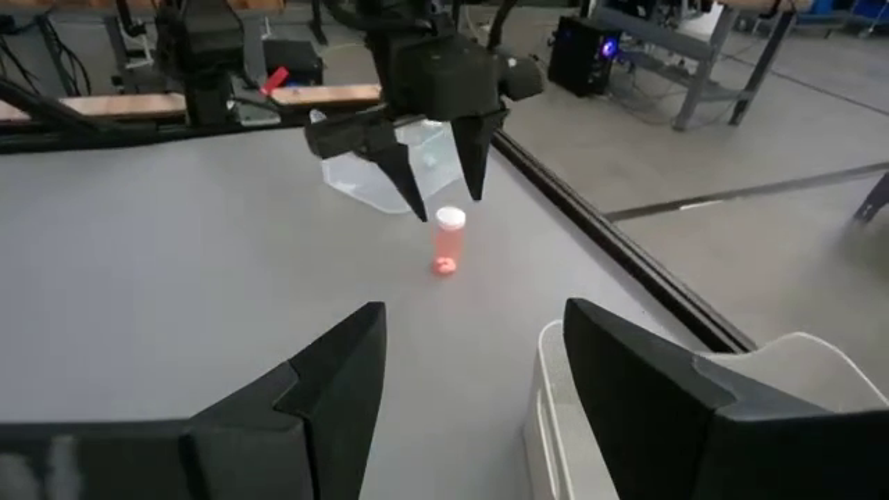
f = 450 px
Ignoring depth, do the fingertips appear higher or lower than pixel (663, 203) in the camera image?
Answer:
lower
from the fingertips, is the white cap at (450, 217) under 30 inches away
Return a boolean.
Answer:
true
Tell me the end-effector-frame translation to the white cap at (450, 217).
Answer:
0.1 inches left, 2.3 inches down, 11.1 inches forward
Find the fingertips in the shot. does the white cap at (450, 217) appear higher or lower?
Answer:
higher
